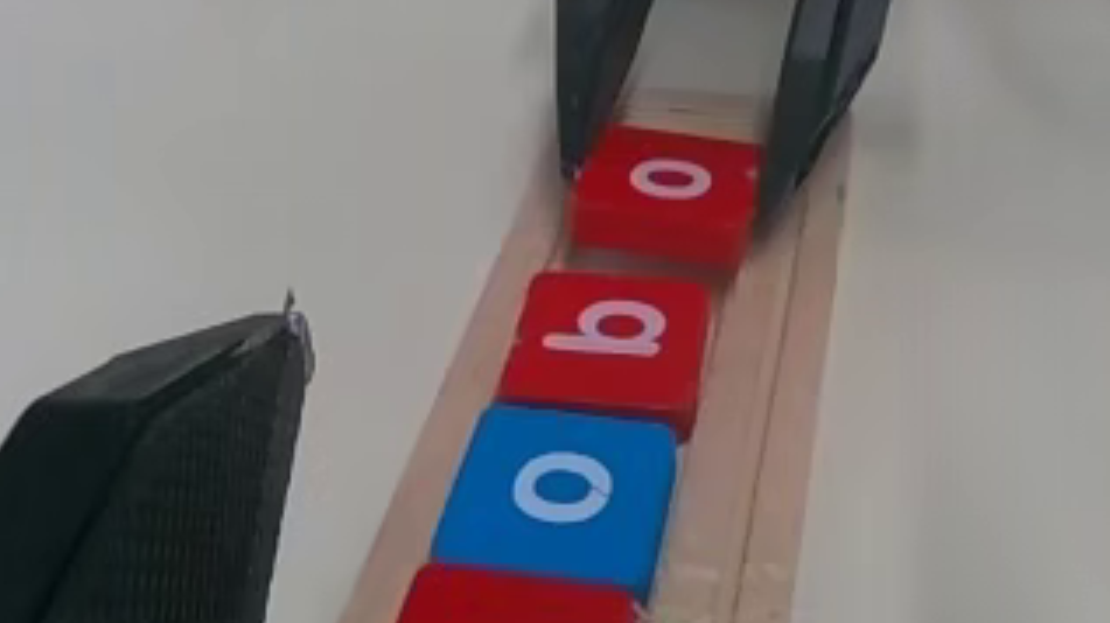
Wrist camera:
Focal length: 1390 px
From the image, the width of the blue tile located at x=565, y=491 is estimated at 3.0 centimeters.
